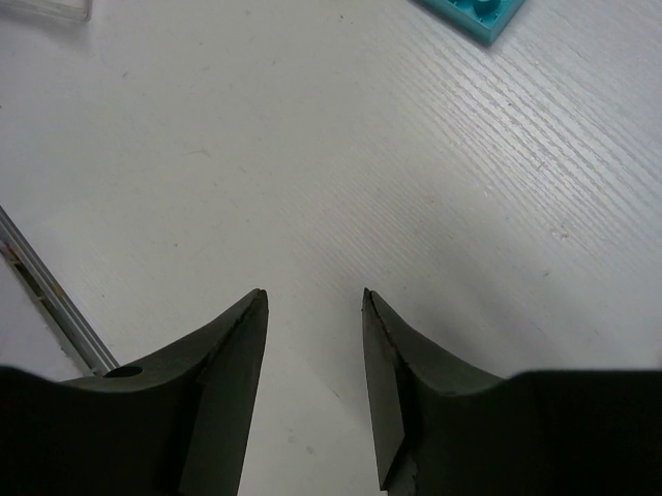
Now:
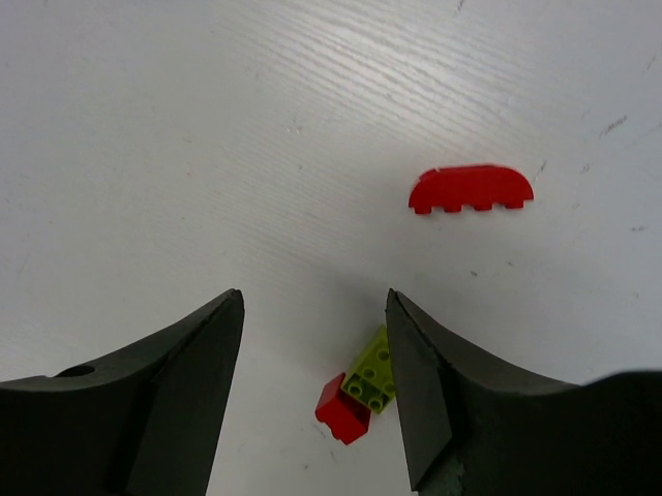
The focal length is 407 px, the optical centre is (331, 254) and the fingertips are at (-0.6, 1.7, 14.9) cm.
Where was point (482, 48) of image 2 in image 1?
out of view
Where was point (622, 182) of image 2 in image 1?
out of view
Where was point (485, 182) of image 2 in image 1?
out of view
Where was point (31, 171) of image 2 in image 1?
[251, 166]
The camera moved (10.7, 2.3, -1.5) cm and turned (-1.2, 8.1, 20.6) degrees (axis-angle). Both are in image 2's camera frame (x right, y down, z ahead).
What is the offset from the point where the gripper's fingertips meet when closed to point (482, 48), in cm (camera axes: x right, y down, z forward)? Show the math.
Same point in image 1: out of view, so can't triangulate
Estimated depth: about 22.1 cm
Right of the camera: about 8.3 cm
Down from the camera: about -11.4 cm
From the fingertips = (right, down, depth) - fingertips = (8.3, -11.4, 22.1) - (-0.6, 1.7, 14.9) = (8.9, -13.1, 7.2) cm
Between the fingers? no
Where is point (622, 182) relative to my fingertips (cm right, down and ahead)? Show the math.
Same point in image 1: out of view, so can't triangulate
Estimated depth: about 22.4 cm
Right of the camera: about 16.3 cm
Down from the camera: about -4.0 cm
From the fingertips = (right, down, depth) - fingertips = (16.3, -4.0, 22.4) - (-0.6, 1.7, 14.9) = (16.9, -5.7, 7.5) cm
Between the fingers? no
